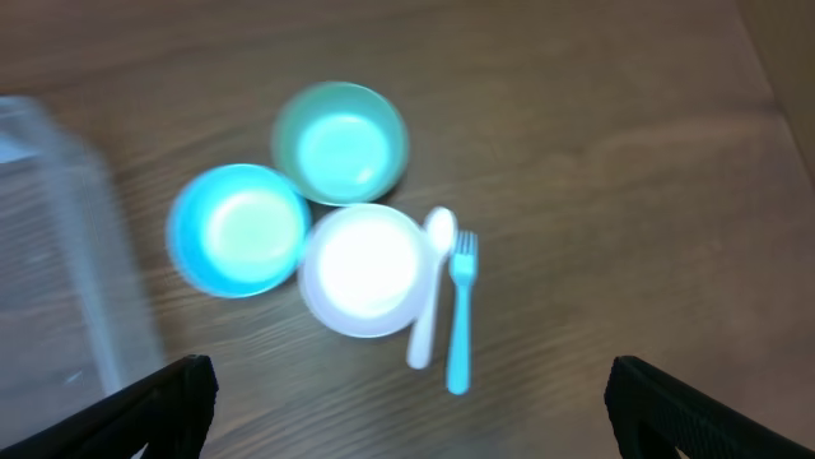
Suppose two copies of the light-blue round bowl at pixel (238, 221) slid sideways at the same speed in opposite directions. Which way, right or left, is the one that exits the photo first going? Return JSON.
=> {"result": "left"}
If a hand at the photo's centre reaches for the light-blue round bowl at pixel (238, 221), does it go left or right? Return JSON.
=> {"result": "left"}
